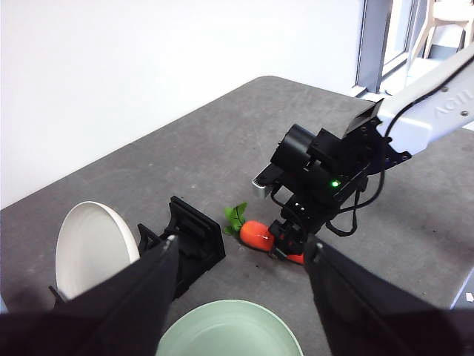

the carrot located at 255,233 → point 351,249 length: 162 millimetres
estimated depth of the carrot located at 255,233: 559 millimetres
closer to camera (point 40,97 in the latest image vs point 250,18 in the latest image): point 40,97 in the latest image
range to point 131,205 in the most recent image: 697 millimetres
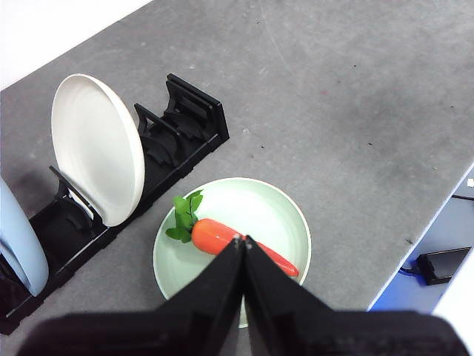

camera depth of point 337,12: 709 millimetres
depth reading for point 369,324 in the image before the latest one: 81 millimetres
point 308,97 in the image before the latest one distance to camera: 984 millimetres
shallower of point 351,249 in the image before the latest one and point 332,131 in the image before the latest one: point 351,249 in the image before the latest one
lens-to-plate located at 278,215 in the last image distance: 456 millimetres
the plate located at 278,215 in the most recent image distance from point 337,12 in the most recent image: 496 millimetres
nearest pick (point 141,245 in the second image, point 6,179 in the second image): point 141,245 in the second image
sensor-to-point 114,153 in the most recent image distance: 459 millimetres
